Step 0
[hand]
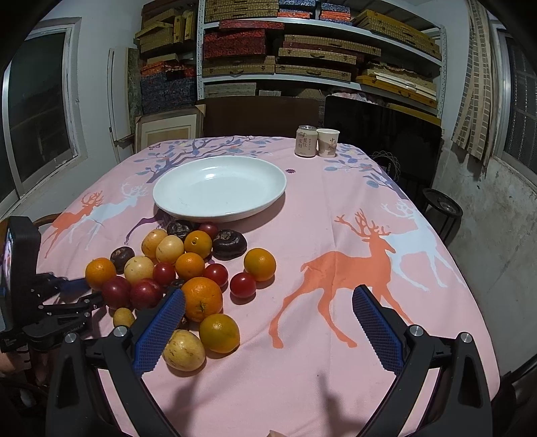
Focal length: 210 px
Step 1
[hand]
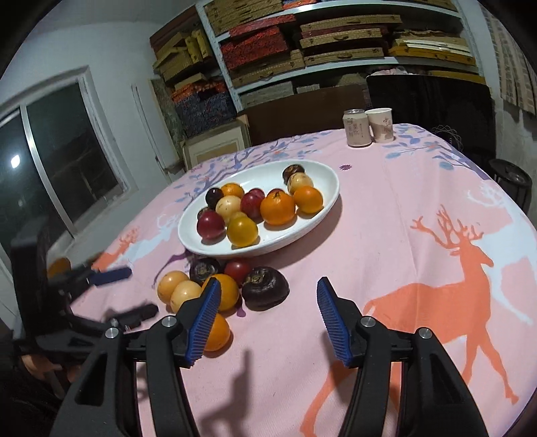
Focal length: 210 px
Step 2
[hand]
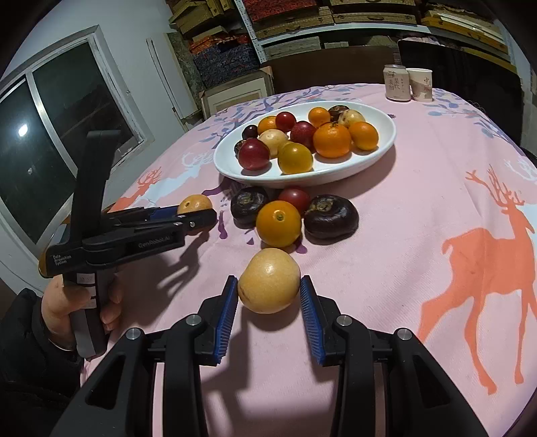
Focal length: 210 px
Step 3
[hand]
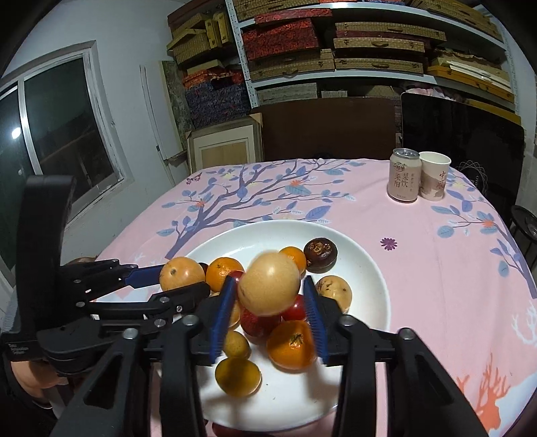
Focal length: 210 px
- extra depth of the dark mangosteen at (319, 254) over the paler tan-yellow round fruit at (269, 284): 13 cm
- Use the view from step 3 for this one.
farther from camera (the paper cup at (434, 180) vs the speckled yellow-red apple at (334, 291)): the paper cup
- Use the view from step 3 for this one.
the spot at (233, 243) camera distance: 29 cm
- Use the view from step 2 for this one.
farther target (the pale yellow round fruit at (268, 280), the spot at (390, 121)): the spot at (390, 121)
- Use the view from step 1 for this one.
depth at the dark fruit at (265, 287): 18 cm
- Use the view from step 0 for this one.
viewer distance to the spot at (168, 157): 59 cm
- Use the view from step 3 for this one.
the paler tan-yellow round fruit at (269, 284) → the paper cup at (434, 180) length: 38 cm
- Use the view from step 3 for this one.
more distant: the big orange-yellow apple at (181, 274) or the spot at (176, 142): the spot at (176, 142)
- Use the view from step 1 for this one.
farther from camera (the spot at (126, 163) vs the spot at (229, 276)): the spot at (126, 163)
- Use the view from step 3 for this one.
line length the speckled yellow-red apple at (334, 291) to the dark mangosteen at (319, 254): 7 cm
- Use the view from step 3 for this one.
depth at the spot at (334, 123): 106 cm
